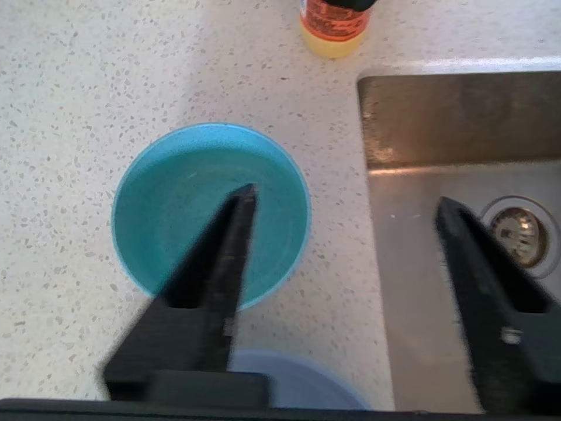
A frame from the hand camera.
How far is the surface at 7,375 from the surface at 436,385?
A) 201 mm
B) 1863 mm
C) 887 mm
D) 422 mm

D)

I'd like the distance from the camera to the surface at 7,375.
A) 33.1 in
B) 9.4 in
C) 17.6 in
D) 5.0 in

B)

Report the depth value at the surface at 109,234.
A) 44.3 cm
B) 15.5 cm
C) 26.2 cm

C)

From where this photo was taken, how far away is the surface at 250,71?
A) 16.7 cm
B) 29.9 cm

B)

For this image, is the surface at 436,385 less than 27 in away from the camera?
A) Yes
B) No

A)

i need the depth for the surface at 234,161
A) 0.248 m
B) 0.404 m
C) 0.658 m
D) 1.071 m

A)

